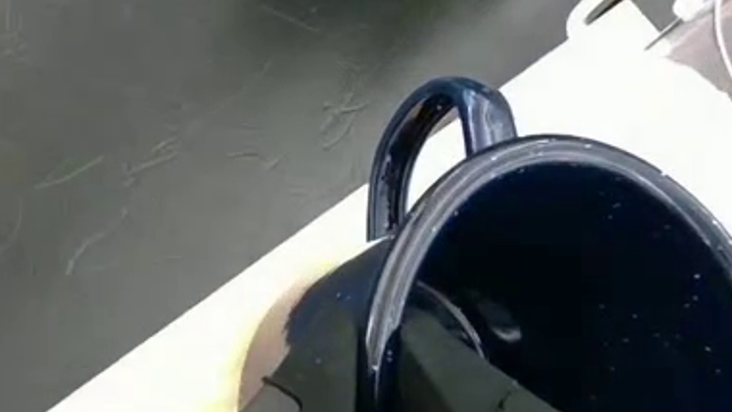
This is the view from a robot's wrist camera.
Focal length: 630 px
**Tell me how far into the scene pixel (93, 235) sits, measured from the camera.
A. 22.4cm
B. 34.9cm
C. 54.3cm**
A. 22.4cm

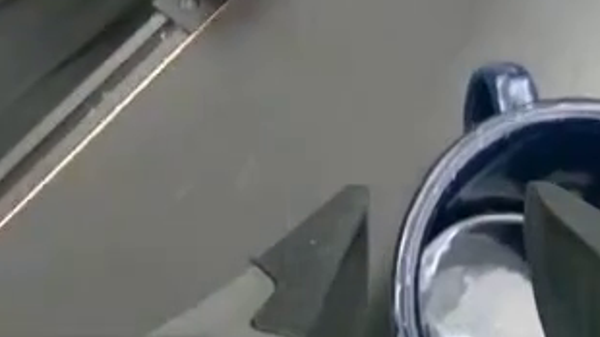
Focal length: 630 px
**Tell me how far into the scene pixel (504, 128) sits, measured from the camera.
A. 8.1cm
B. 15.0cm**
B. 15.0cm

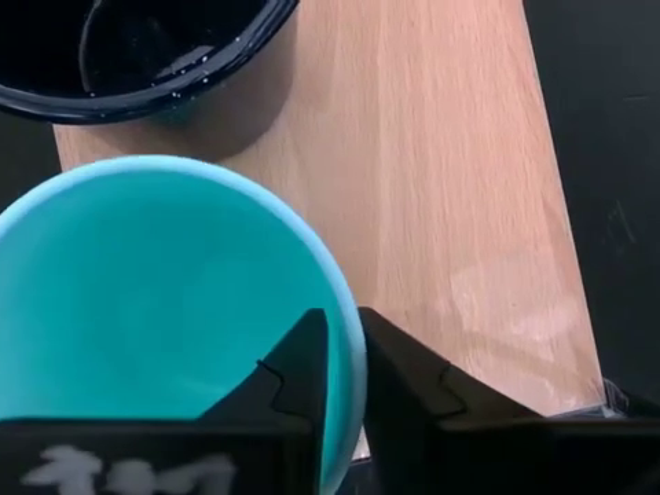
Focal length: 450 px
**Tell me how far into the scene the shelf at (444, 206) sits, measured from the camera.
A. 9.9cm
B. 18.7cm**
B. 18.7cm

